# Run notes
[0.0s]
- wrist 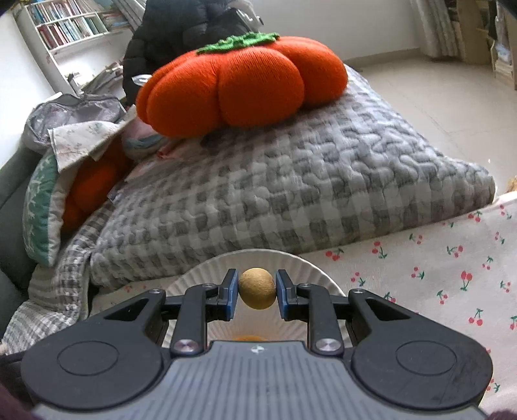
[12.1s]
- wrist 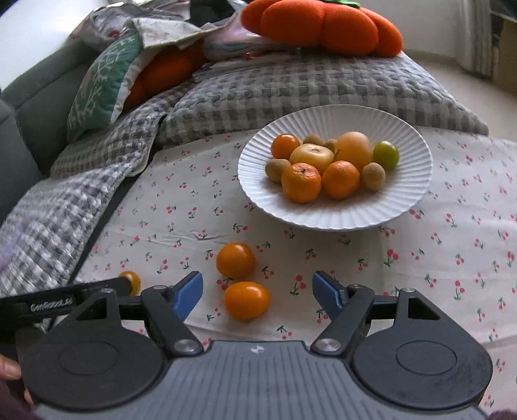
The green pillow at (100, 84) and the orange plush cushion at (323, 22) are 49.1 centimeters apart.
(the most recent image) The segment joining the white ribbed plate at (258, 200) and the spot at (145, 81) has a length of 52.2 centimeters.
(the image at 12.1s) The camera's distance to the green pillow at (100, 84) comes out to 40.1 centimeters.
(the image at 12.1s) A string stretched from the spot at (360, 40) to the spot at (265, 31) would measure 18.1 centimeters.
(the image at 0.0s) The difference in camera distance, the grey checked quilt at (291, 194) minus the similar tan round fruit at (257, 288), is 10.5 centimeters.
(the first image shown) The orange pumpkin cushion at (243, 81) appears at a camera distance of 25.7 centimeters.
